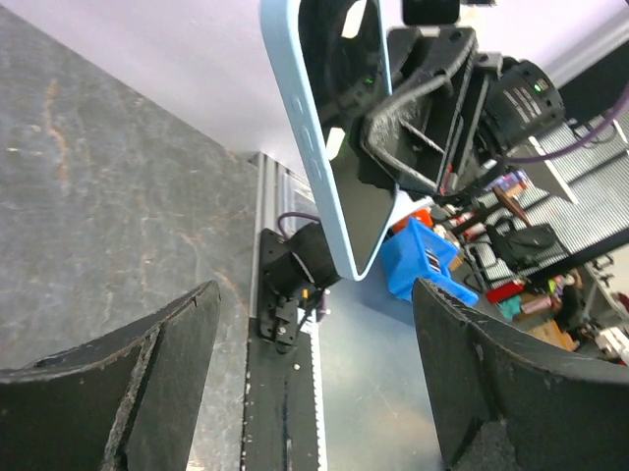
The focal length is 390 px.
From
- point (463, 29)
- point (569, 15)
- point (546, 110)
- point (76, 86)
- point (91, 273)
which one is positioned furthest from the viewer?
point (569, 15)

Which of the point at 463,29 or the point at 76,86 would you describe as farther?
the point at 76,86

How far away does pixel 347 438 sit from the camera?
541 millimetres

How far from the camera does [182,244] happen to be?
0.518m

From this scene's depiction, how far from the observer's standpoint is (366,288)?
79.0 cm

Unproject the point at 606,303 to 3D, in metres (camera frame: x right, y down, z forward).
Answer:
(3.108, 0.726, 4.131)

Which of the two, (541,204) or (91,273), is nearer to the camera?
(91,273)

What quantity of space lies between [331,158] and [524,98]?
21.1cm

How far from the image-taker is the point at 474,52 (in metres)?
0.231

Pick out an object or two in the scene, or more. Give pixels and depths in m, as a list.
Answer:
- phone [339,147]: 0.157 m

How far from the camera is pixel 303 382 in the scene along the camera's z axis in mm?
535

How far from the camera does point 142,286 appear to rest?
0.443 meters

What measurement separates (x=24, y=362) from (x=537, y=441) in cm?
39.8

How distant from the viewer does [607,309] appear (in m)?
4.136

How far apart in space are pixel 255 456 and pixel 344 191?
0.383 metres

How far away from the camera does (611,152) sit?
152.95 inches

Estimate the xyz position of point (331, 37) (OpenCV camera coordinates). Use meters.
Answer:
(0.004, -0.069, 0.133)

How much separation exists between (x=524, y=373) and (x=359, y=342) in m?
0.631
